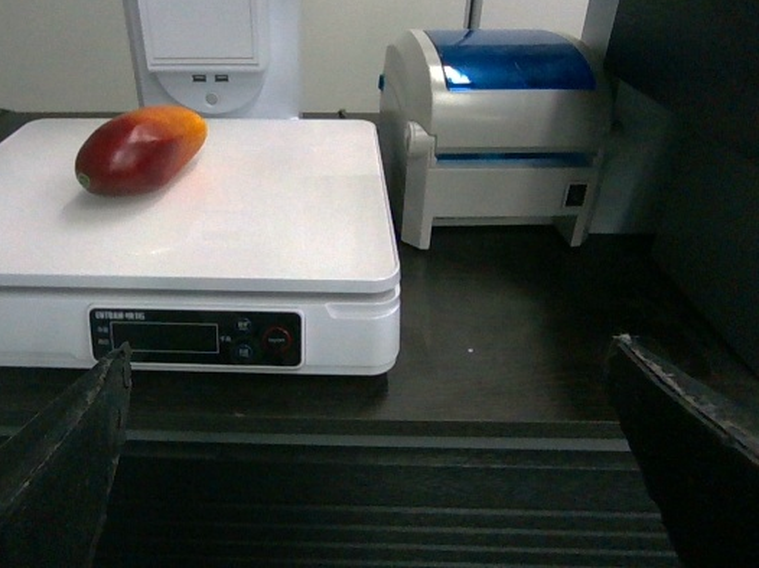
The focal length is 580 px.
the mango width, estimated: 0.06 m
nearer of the mango and the blue lid: the mango
real distance the blue lid near [497, 67] to the mango near [134, 153]: 0.30 m
